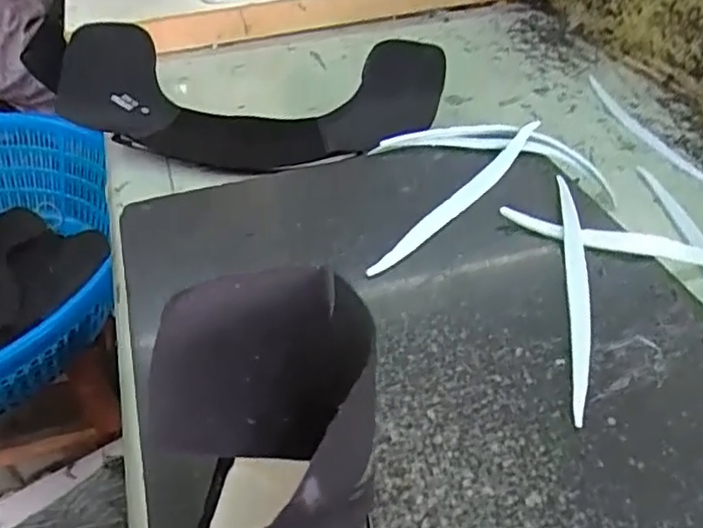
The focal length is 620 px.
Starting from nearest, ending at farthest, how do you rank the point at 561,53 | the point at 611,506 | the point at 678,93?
the point at 611,506 → the point at 678,93 → the point at 561,53

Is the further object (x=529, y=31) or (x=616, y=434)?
(x=529, y=31)

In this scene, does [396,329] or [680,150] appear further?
[680,150]

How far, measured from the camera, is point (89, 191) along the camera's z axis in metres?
0.91

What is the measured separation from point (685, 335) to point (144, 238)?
0.34 meters

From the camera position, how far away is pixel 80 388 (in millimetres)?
853

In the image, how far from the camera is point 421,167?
444 millimetres

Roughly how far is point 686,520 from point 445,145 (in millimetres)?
296

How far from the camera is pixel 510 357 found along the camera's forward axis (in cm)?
31.3

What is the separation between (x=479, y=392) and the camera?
299mm

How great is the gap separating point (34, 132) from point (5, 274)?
0.837ft

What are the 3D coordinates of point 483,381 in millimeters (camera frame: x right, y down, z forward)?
(64, 57, 303)

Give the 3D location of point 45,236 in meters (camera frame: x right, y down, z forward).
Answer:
(-0.353, -0.032, 0.720)

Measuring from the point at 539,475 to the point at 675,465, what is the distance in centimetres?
6.0

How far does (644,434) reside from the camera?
28.1cm

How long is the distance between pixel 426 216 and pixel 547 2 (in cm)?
52.7

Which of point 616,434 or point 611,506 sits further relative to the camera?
point 616,434

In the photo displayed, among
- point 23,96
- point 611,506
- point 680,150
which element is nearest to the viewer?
point 611,506

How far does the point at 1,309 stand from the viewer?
2.488 ft

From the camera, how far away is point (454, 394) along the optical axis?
0.30 metres

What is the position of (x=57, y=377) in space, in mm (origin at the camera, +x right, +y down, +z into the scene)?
(-345, 133, 733)

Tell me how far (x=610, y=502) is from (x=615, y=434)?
3.5cm

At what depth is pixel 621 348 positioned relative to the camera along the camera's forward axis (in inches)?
12.57
